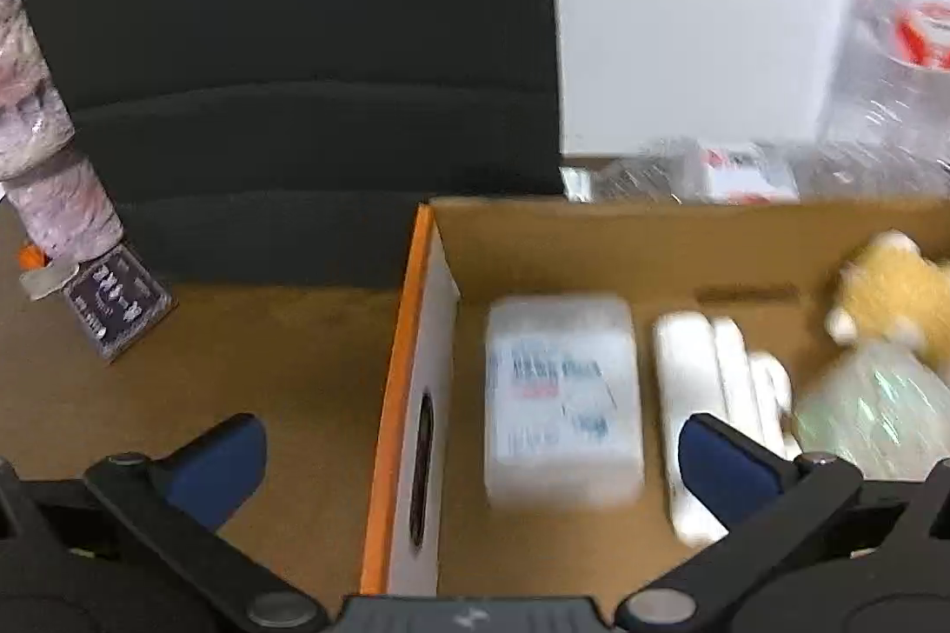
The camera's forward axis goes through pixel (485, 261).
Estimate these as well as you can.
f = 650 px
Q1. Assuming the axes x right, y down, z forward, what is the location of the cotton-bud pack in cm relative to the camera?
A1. 3.4, 5.5, 25.2

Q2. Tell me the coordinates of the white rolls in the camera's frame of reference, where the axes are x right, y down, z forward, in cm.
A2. 10.6, 4.9, 26.7

